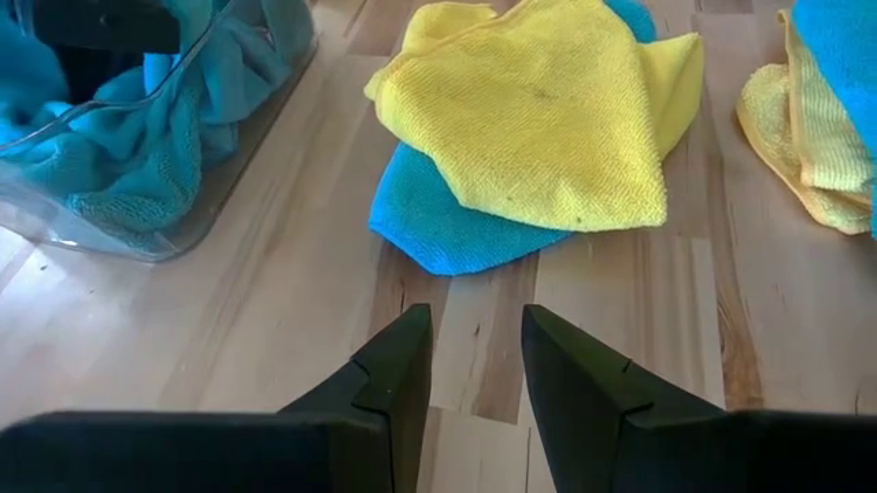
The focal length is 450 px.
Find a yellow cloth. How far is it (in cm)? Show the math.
Location: (546, 108)
Endpoints: (390, 64), (676, 143)
Size in the image = √((676 − 390)² + (143 − 64)²) = 297 px
Real size ≈ 16.8 cm
Depth = focal length × real size ÷ size in the image = 450 × 16.8 ÷ 297 = 25.5 cm
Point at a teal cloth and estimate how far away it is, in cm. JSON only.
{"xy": [458, 240], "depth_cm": 22.3}
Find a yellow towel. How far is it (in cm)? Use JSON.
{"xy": [836, 211], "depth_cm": 22.3}
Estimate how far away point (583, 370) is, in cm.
7.1
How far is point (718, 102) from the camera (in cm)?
28.2
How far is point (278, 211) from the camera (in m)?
0.273
